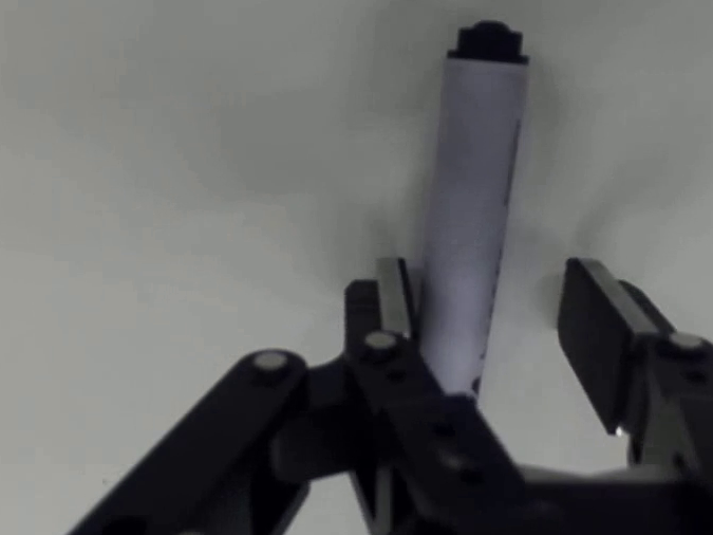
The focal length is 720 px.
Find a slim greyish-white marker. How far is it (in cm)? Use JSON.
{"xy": [485, 63], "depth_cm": 14.2}
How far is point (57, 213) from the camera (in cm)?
16.8
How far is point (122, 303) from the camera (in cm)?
17.2
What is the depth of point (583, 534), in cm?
7.9
